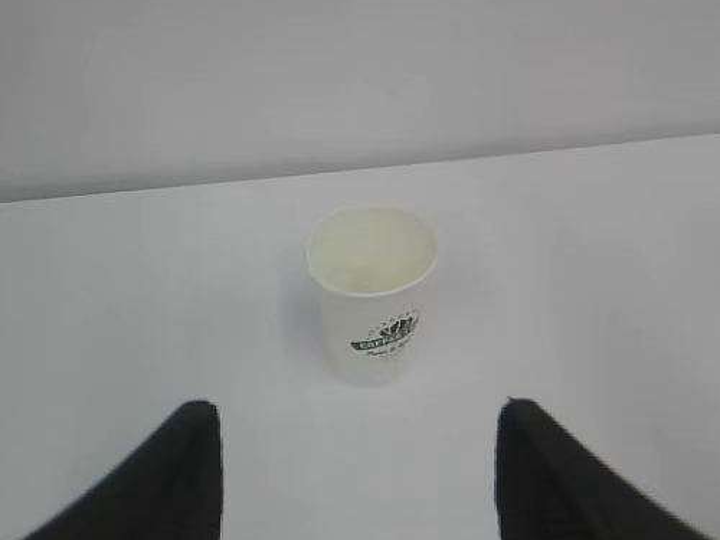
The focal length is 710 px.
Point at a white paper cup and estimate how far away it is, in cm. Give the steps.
Position in the image: (372, 255)
Opposite edges: (345, 378), (381, 205)
Apparent size = √((381 − 345)² + (378 − 205)²) = 177 px
True size ≈ 13.1 cm
Depth = focal length × true size / apparent size = 710 × 13.1 / 177 = 52.5 cm
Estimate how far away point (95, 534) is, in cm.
7.8
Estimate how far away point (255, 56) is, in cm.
63.9
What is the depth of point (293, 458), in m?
0.490
